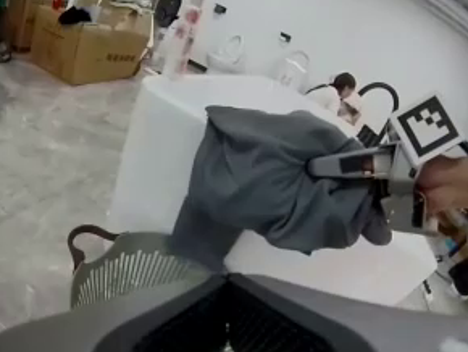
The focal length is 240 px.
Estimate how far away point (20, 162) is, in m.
0.828
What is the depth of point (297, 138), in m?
0.321
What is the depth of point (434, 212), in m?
0.228
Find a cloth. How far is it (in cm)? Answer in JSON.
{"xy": [250, 180], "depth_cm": 33.5}
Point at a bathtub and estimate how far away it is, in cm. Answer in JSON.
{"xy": [168, 120], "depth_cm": 46.7}
